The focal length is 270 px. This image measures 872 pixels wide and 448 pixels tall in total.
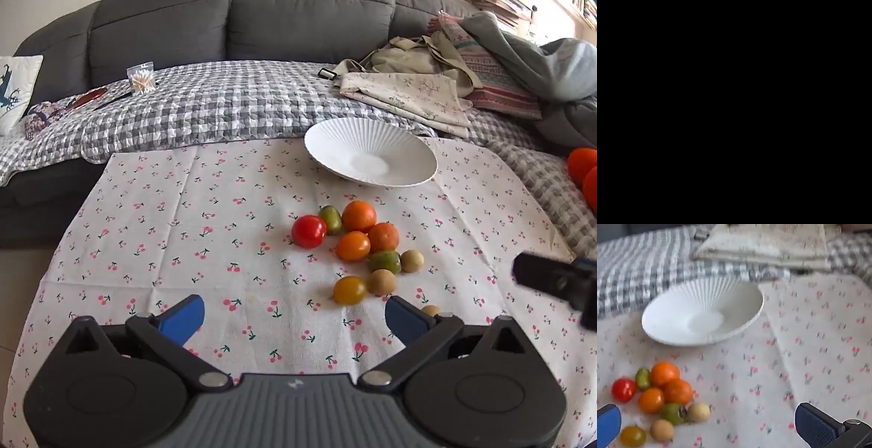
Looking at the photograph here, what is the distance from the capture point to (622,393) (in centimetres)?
34.4

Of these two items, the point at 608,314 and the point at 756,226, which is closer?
the point at 608,314

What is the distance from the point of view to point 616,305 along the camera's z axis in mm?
554

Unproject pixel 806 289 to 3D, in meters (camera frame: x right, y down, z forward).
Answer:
(0.142, -0.091, 0.509)

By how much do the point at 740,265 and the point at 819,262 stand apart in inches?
6.76

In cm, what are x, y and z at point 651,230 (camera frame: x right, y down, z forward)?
(-31.8, -41.4, 95.7)

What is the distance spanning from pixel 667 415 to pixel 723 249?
39.8 cm

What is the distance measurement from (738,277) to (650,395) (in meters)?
0.319

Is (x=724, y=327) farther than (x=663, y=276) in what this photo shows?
No

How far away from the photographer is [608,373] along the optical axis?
41.1 cm

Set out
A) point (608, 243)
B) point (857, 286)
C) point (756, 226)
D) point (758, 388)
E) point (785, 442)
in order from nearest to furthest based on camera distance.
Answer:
point (785, 442) < point (758, 388) < point (857, 286) < point (756, 226) < point (608, 243)

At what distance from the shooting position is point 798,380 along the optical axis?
13.73 inches

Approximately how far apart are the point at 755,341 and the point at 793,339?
0.197 ft

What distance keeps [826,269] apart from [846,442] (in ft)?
1.712

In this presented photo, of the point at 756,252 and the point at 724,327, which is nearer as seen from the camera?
the point at 724,327

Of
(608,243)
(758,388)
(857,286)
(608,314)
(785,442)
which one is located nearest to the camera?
(785,442)

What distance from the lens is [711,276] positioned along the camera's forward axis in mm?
562

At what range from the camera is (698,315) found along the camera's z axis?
19.83 inches

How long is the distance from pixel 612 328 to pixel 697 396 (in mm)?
284

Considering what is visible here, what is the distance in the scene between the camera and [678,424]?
0.310 metres

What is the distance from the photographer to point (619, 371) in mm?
413

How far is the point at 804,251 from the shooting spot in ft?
1.857

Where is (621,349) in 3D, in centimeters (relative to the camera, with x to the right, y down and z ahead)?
(-20.7, 2.4, 46.1)
